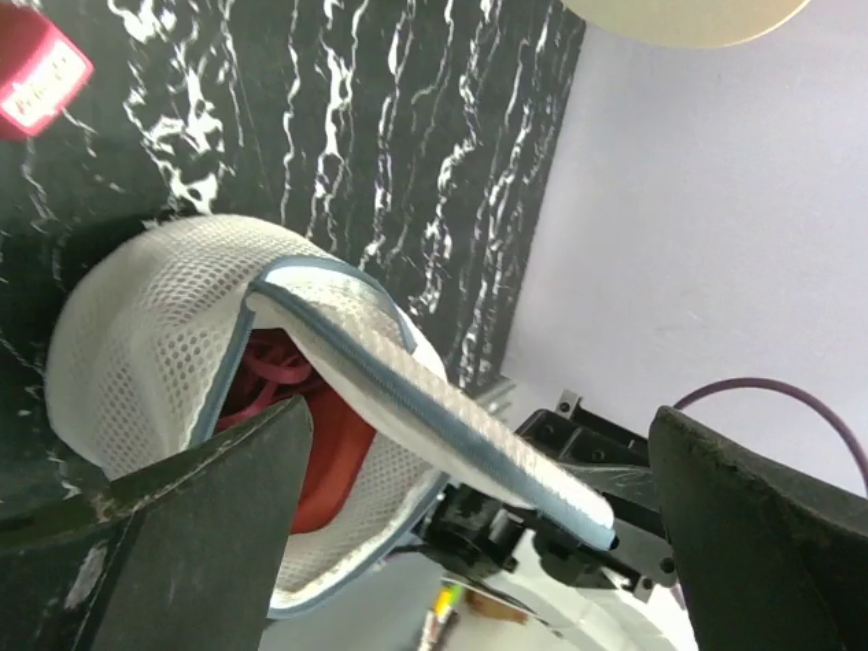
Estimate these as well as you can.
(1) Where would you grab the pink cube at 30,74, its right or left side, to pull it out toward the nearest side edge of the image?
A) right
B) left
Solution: B
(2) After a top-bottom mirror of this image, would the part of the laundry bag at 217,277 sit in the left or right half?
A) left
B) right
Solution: A
